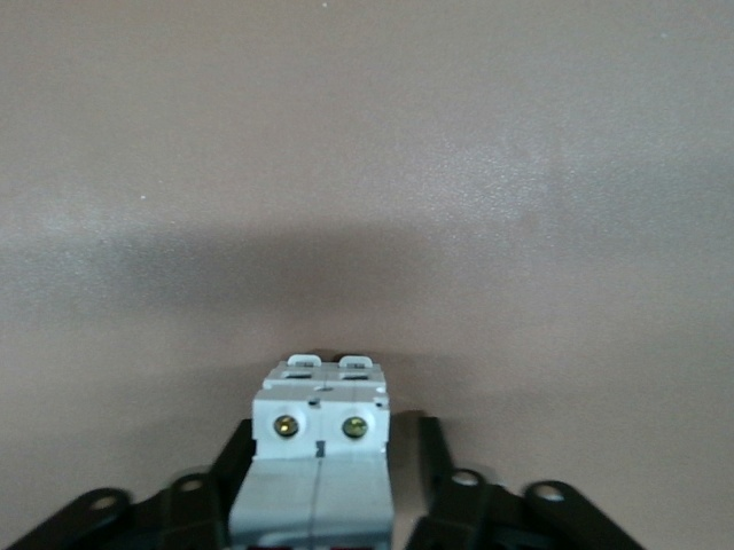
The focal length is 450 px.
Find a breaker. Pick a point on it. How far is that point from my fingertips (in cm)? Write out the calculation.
Where the fingertips would meet: pixel (340, 438), depth ≈ 16.4 cm
Breaker: pixel (314, 492), depth ≈ 10.7 cm
Ahead = object depth - fingertip depth = 10.7 - 16.4 = -5.7 cm
Right of the fingertips ≈ -0.2 cm
Down from the fingertips ≈ -0.8 cm
Total distance = sqrt(ahead^2 + right^2 + down^2) = sqrt((-5.7)^2 + (-0.2)^2 + (-0.8)^2) = 5.8 cm
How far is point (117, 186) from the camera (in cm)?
15.2
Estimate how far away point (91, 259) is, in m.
0.155
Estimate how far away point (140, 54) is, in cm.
14.8
